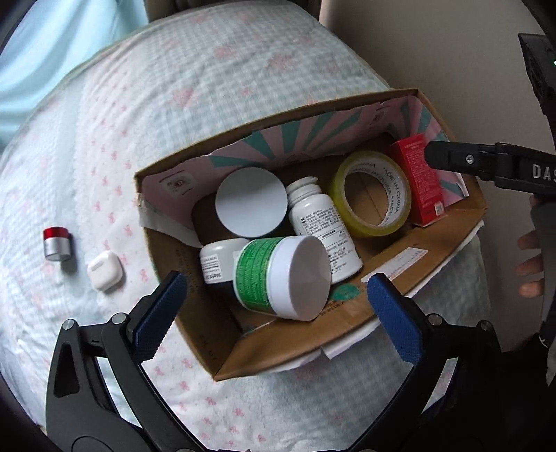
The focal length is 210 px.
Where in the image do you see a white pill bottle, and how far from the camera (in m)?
(323,229), 0.195 m

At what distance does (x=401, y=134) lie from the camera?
0.799 ft

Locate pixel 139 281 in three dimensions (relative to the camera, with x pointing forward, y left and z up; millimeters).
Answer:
(214, 169, -82)

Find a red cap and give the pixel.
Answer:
[56, 243]

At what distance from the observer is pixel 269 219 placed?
7.72 inches

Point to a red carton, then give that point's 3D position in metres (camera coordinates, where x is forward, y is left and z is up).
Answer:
[420, 181], at (0.213, -0.171, 0.039)

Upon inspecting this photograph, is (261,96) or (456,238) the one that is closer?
(456,238)

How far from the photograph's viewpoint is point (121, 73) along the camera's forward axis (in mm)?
279

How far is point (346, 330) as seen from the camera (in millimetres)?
125

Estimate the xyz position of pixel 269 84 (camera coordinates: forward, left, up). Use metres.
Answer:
(0.282, 0.013, 0.194)

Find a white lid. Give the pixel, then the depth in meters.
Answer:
(281, 278), 0.139 meters

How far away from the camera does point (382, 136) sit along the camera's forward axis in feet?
0.862

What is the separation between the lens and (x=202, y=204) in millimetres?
229

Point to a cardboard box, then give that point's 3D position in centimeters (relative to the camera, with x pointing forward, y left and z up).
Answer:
[306,334], at (13.9, -2.1, -8.8)

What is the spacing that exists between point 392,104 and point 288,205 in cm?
16.6

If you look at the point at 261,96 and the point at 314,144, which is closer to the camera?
the point at 314,144

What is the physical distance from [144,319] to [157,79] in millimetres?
383

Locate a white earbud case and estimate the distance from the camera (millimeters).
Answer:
(104, 271), 201 millimeters

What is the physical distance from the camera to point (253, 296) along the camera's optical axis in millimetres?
151

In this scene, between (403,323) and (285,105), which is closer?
(403,323)

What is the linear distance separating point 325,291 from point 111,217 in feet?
0.914

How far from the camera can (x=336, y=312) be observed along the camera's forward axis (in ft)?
0.500

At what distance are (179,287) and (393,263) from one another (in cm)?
18.0
